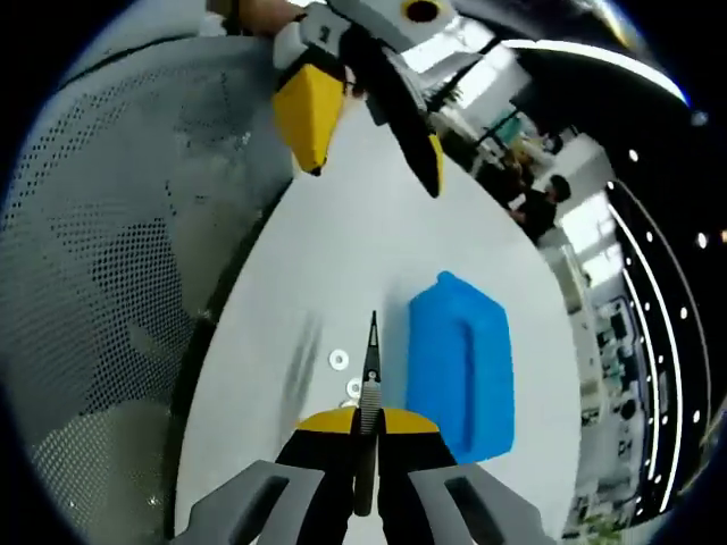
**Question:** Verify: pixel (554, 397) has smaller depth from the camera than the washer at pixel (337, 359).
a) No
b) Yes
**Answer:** a

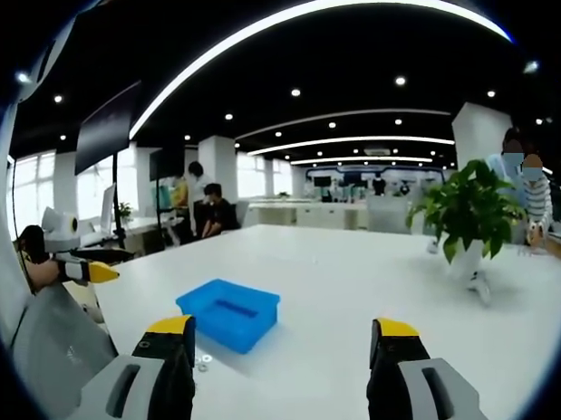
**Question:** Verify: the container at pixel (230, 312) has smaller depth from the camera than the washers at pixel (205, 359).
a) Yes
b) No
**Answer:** b

